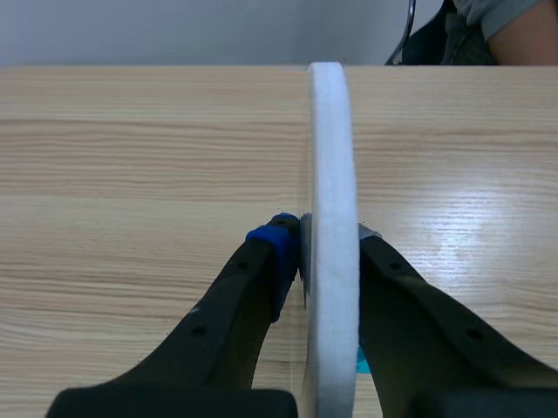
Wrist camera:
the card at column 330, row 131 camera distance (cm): 9.1
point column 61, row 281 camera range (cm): 22.8
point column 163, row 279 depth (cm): 22.6
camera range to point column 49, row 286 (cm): 22.8
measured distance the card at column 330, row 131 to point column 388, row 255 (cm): 5.3
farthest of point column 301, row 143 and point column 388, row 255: point column 301, row 143
